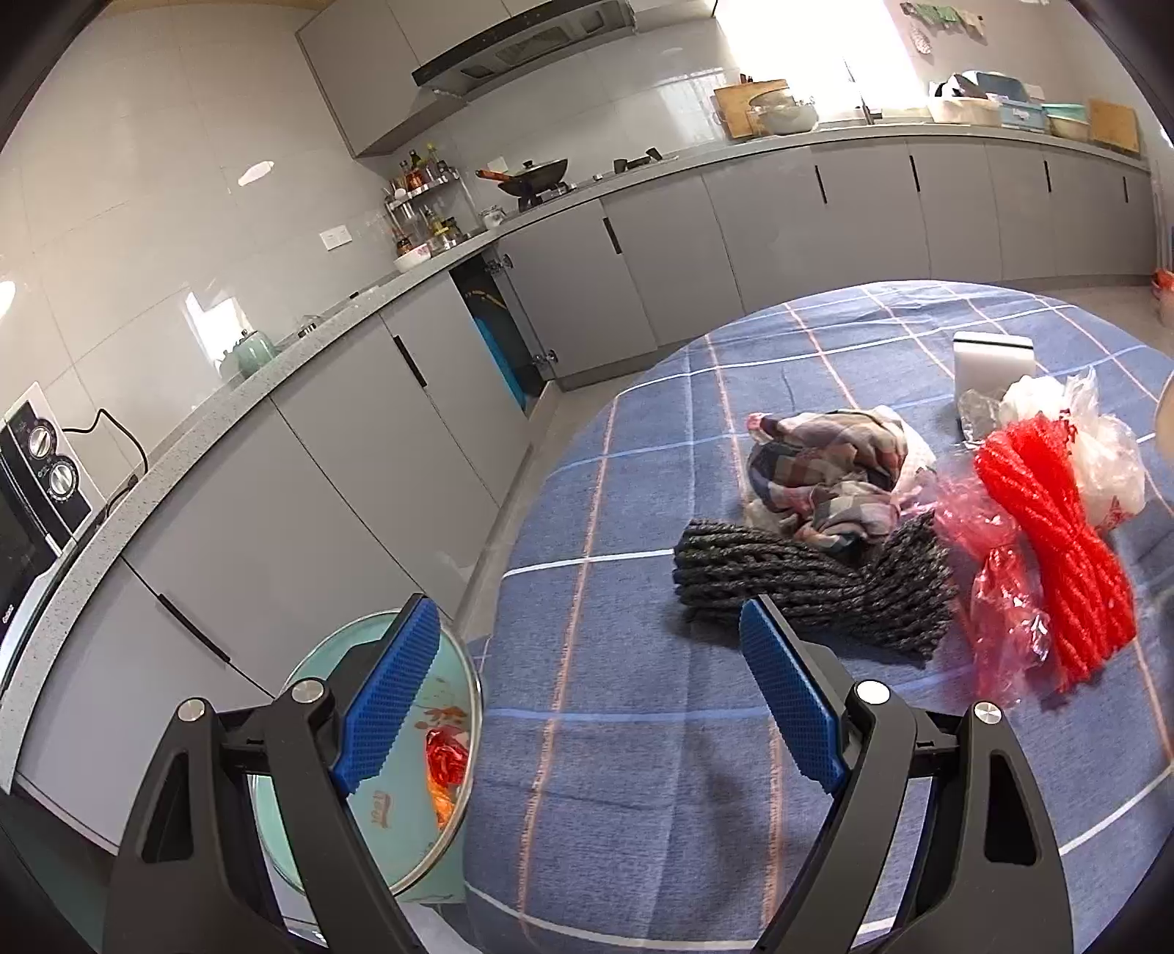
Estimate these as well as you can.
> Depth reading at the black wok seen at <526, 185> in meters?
1.545
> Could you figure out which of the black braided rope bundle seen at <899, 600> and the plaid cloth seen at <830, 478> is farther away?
plaid cloth
